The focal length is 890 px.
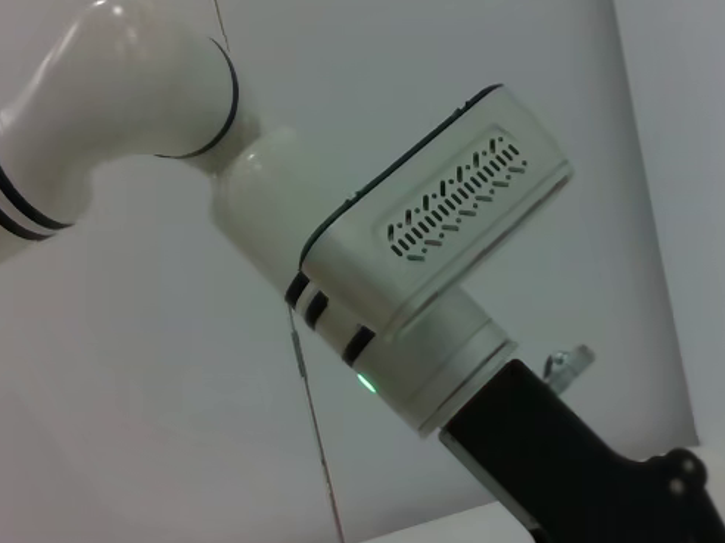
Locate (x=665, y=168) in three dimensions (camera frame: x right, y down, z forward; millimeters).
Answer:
(273, -93, 800)

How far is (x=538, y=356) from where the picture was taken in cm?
84.7

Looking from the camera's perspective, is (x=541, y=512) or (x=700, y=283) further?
(x=700, y=283)

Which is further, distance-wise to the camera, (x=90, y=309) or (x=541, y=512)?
(x=90, y=309)

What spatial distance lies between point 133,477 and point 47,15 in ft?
1.302

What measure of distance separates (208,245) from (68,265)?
116mm

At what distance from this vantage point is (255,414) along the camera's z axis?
0.806m

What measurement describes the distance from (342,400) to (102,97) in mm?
511

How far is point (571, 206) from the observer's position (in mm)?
840

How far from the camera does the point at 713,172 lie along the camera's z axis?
0.738m

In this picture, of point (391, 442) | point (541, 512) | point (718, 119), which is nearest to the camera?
point (541, 512)

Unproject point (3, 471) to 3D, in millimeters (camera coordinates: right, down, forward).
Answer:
(-305, 171, 776)

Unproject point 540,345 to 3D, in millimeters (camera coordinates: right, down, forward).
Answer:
(170, 71, 846)

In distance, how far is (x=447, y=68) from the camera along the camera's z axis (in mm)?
810

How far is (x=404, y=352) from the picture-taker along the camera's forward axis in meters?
0.366

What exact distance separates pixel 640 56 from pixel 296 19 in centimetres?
30.6

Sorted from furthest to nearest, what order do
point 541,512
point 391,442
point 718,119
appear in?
1. point 391,442
2. point 718,119
3. point 541,512

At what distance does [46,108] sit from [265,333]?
0.462 metres

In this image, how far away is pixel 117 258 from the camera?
0.777 meters

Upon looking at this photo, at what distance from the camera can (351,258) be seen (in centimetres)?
32.7

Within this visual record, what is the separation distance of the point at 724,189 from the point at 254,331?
0.419 metres

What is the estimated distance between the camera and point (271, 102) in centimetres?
78.8
